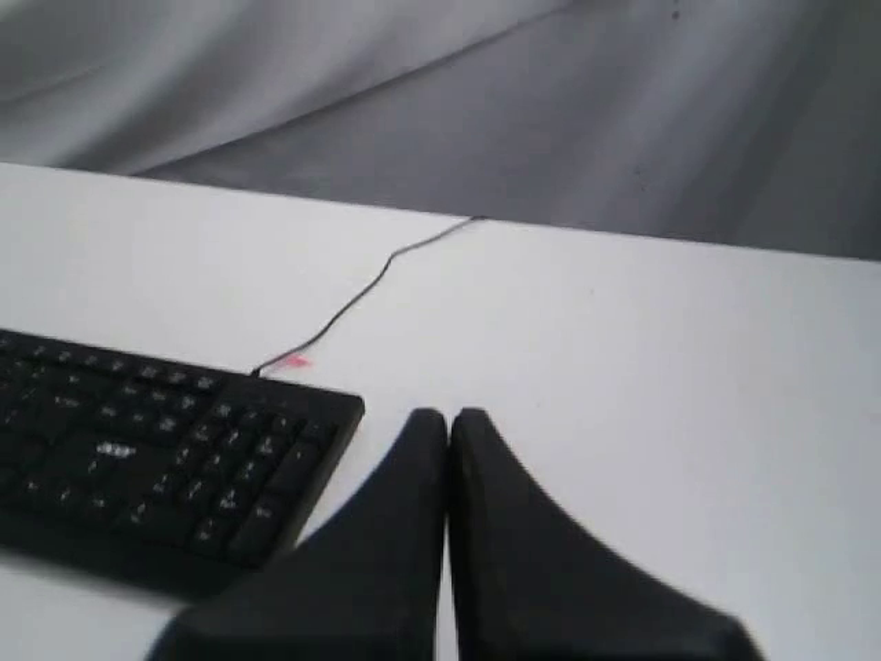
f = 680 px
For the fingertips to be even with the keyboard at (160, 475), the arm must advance 18.5 cm.
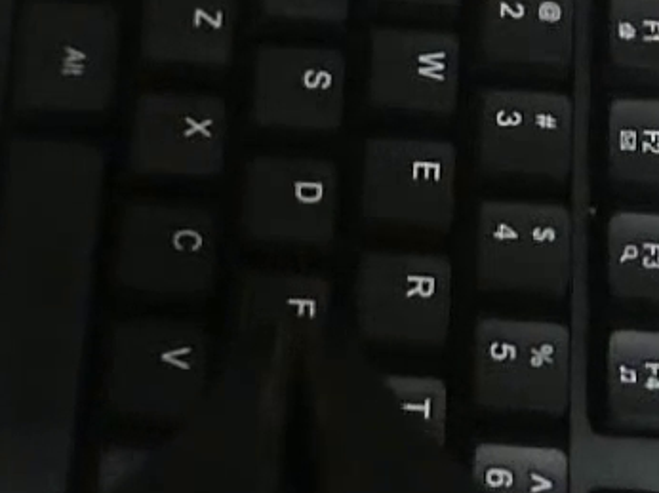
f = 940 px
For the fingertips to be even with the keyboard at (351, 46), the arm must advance 5.5 cm.
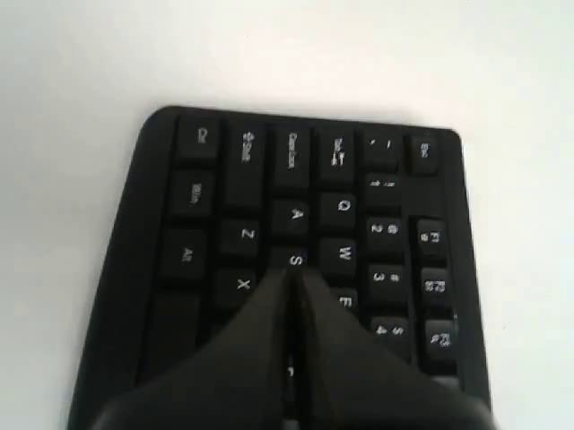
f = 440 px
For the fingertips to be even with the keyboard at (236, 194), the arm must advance 6.1 cm.
